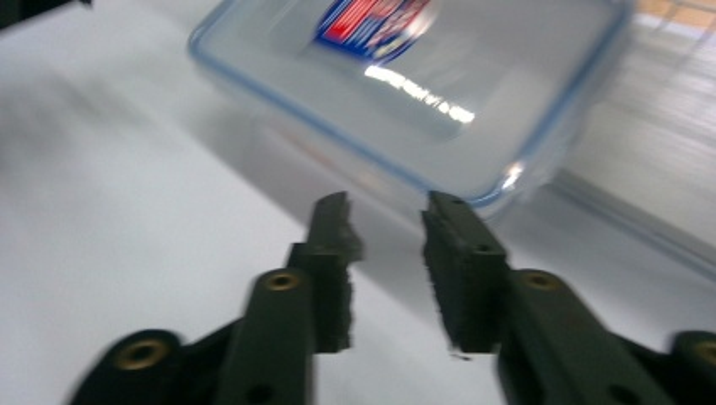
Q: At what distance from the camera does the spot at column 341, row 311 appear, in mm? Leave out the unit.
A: 80
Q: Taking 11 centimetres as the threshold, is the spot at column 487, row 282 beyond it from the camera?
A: no
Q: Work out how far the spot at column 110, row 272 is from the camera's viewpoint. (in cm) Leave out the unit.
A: 20.9
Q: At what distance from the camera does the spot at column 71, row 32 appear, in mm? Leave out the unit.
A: 375
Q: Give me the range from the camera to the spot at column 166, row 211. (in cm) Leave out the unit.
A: 23.0
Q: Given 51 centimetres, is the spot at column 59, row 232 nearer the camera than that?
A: yes
